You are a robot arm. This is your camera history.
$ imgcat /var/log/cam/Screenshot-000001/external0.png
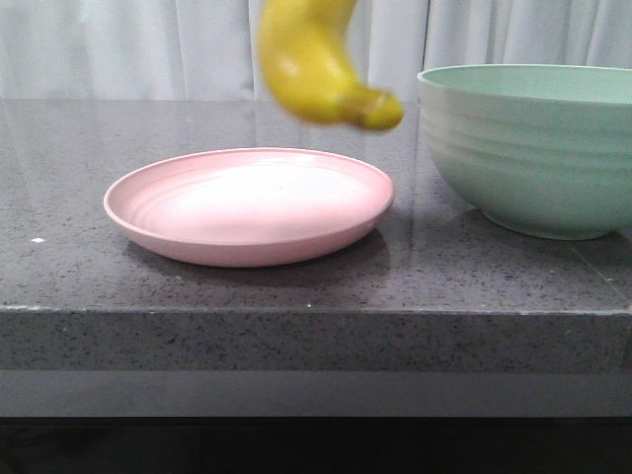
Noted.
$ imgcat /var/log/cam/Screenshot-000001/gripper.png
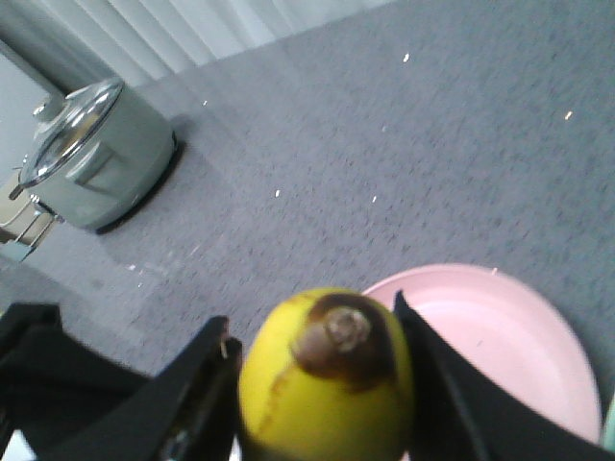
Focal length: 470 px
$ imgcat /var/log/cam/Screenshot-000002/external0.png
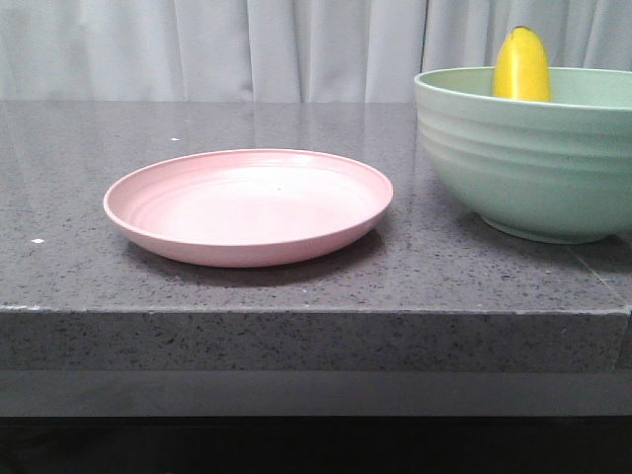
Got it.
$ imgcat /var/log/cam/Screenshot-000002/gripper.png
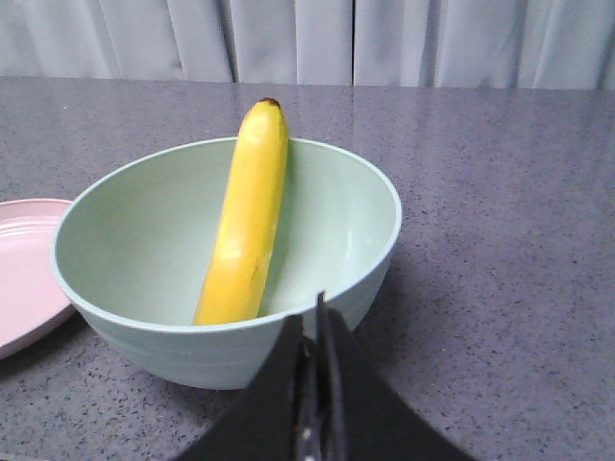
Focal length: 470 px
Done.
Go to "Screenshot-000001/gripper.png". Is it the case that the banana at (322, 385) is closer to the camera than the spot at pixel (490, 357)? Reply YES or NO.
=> YES
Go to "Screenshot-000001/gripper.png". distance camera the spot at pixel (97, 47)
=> approx. 126.1 cm
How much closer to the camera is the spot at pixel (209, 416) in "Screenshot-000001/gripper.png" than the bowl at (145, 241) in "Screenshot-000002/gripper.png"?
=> 26.4 cm
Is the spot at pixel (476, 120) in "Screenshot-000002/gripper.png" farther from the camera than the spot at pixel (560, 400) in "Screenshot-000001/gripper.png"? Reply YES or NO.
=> YES
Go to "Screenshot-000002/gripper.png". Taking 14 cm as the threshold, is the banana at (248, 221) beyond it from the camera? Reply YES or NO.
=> YES
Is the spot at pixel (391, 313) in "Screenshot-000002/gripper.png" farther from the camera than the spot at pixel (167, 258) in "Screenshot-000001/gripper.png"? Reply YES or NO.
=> NO
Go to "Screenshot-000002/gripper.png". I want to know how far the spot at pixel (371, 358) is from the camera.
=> approx. 30.4 cm
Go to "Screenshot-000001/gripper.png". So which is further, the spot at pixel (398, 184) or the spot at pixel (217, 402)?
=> the spot at pixel (398, 184)
